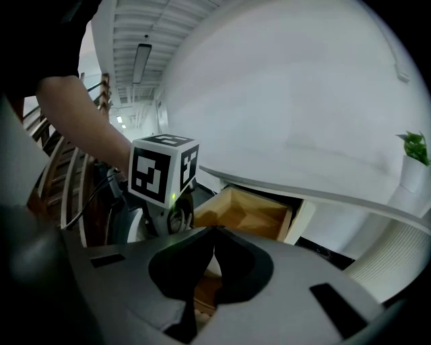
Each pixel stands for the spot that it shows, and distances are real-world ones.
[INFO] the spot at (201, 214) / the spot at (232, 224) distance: 13.6 cm.
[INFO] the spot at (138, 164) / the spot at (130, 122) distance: 646.3 cm.
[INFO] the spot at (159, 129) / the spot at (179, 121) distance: 171.0 cm.
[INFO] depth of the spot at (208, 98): 105.5 cm.
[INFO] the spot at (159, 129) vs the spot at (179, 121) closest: The spot at (179, 121).
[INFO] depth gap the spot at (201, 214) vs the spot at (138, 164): 23.0 cm.
